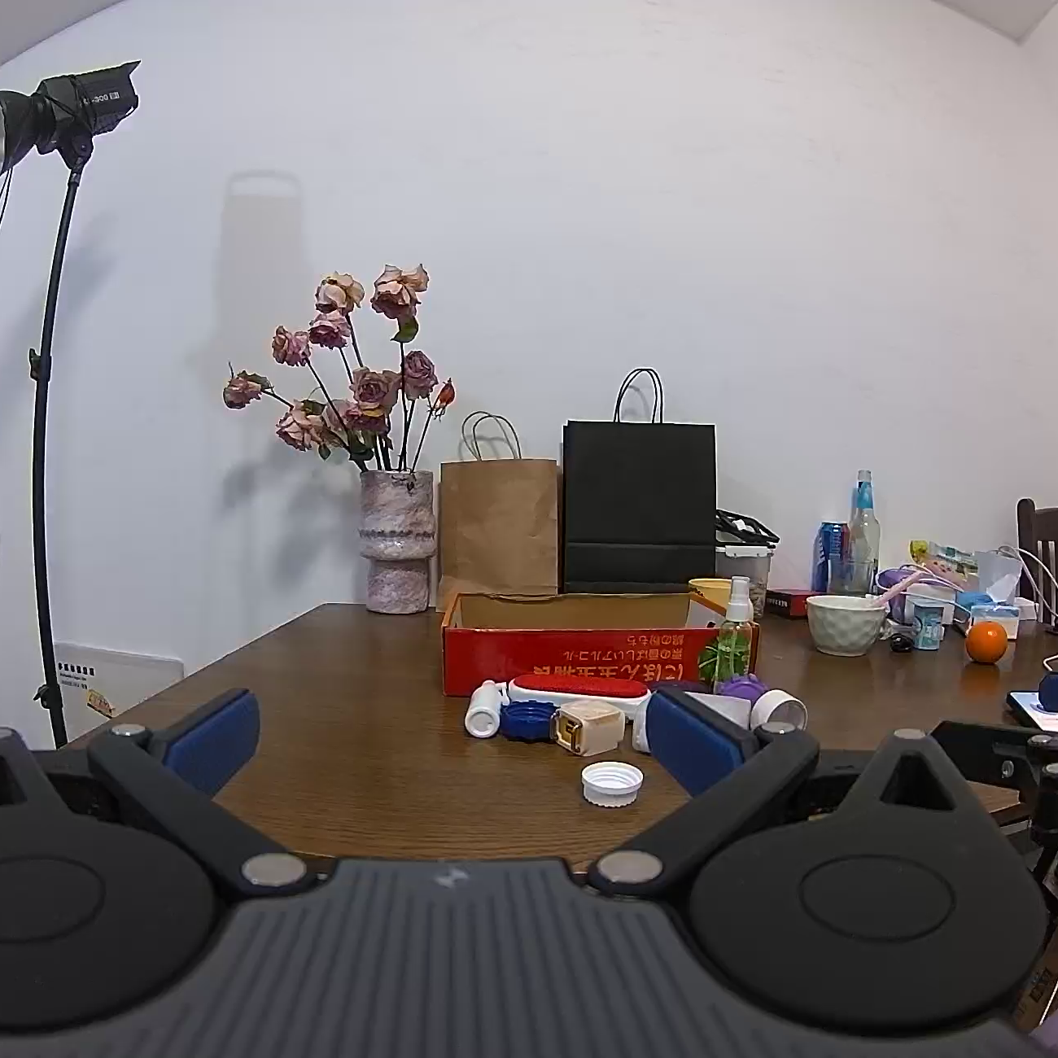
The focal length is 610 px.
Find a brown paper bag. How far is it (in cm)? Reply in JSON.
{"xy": [496, 504], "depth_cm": 103.8}
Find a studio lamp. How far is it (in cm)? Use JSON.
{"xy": [75, 108], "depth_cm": 71.9}
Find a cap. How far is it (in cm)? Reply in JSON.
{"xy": [740, 596], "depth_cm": 52.0}
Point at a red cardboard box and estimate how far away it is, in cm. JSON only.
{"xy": [496, 637], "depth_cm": 58.4}
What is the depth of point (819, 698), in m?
0.535
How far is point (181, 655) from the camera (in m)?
1.205
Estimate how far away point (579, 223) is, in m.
1.038
